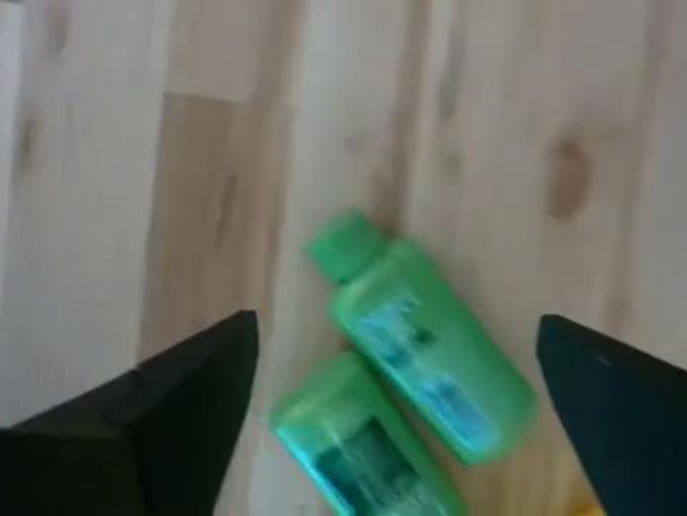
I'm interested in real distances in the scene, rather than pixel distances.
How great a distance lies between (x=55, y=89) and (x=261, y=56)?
2.64 inches

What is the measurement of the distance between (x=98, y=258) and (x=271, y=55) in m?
0.09

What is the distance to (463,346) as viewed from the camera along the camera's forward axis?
150 millimetres

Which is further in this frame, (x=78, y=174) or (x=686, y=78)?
(x=686, y=78)

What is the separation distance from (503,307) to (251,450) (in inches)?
4.31

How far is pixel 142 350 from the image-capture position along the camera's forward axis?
0.532 feet

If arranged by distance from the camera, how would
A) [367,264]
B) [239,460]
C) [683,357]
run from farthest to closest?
[683,357] > [239,460] > [367,264]

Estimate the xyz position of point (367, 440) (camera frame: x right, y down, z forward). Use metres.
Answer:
(0.008, 0.060, 0.151)

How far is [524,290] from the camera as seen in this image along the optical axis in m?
0.18

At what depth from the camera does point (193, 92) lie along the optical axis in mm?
157

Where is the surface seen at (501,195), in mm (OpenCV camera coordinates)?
(60, -24, 175)

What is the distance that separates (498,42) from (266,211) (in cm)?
10.6

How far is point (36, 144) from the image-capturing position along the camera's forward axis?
15.2 cm

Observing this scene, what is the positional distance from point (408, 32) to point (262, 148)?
2.63 inches

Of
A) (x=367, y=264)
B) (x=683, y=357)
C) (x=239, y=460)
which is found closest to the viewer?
(x=367, y=264)

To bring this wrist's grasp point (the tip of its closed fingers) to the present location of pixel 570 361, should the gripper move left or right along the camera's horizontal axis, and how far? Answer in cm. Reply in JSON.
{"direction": "right", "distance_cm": 3.1}

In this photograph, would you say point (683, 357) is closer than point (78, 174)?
No

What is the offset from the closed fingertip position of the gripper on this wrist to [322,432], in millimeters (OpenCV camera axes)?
(-20, 37, 41)

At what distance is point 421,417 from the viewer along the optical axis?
15.9 cm

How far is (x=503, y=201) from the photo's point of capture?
0.17 meters

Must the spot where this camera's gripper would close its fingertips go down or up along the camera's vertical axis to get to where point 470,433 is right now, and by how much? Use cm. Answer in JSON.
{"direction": "down", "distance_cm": 4.0}

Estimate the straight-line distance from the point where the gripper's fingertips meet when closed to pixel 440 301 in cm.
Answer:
4.3

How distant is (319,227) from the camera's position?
0.17 m

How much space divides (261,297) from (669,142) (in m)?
0.17

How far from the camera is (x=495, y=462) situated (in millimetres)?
186

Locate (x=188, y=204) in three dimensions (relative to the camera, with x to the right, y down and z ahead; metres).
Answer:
(-0.053, -0.018, 0.160)
